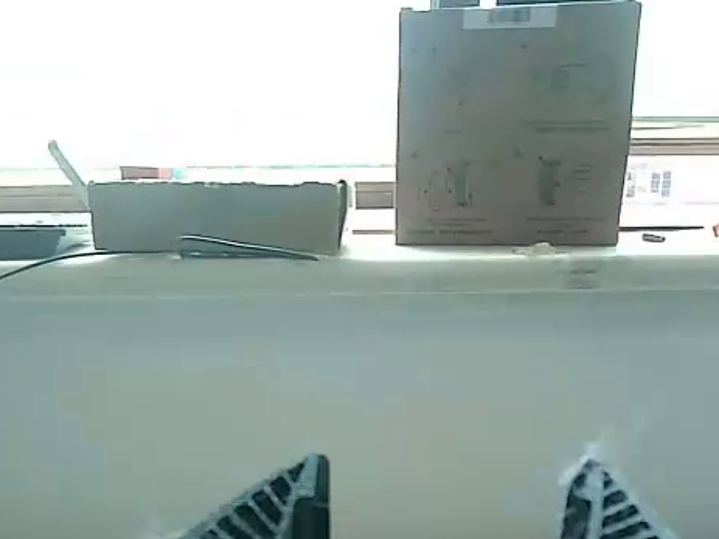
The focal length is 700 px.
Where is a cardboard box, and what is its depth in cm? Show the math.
Pixel: (517, 120)
Edge pixels: (398, 123), (629, 123)
Size in pixels = 629 - 398 = 231 px
True size ≈ 18.3 cm
Depth = focal length × true size / size in pixels = 700 × 18.3 / 231 = 55.5 cm
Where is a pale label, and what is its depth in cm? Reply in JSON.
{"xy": [508, 19], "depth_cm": 54.2}
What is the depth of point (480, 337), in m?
0.56
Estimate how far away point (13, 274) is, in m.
0.51
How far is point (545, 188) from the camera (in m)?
0.57
